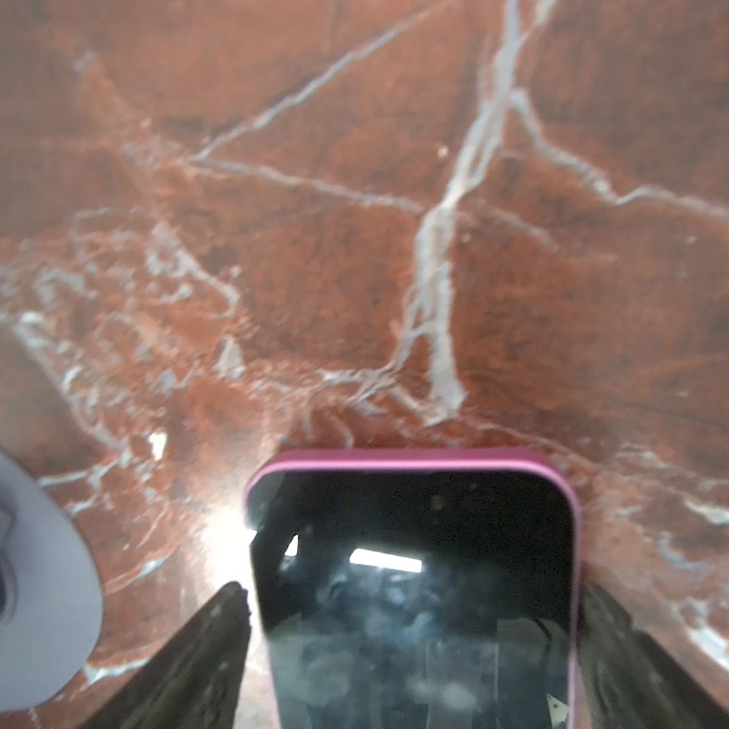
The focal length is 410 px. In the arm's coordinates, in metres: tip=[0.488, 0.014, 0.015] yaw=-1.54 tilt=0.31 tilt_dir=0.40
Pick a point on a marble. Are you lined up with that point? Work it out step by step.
Marble: at (621, 236)
Spot straight below the gripper: (409, 601)
Gap right in the picture ≈ 0.041 m
Gap up in the picture ≈ 0.076 m
Picture right, in the arm's axes = (cos(yaw), sin(yaw)) = (cos(-1.54), sin(-1.54)) = (0.031, -1.000)
Picture up, in the arm's axes = (-sin(yaw), cos(yaw)) = (1.000, 0.031)
Move = gap right × picture right + gap up × picture up = 0.041 × (0.031, -1.000) + 0.076 × (1.000, 0.031) = (0.077, -0.039) m
New position = tip + move = (0.488, 0.014) + (0.077, -0.039) = (0.565, -0.025) m
Distance to move = √(0.077² + (-0.039)²) = 0.086 m
Lined up (within 0.02 m)? 0.086 ≥ 0.02, so no
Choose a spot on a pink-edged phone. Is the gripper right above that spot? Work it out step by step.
Pink-edged phone: at (414, 553)
Spot straight below the gripper: (409, 601)
Gap right in the picture ≈ 0.002 m
Gap up in the picture ≈ 0.014 m
Picture right, in the arm's axes = (cos(yaw), sin(yaw)) = (cos(-1.54), sin(-1.54)) = (0.031, -1.000)
Picture up, in the arm's axes = (-sin(yaw), cos(yaw)) = (1.000, 0.031)
Move = gap right × picture right + gap up × picture up = 0.002 × (0.031, -1.000) + 0.014 × (1.000, 0.031) = (0.014, -0.002) m
New position = tip + move = (0.488, 0.014) + (0.014, -0.002) = (0.502, 0.012) m
Distance to move = √(0.014² + (-0.002)²) = 0.014 m
Lined up (within 0.02 m)? 0.014 < 0.02, so yes
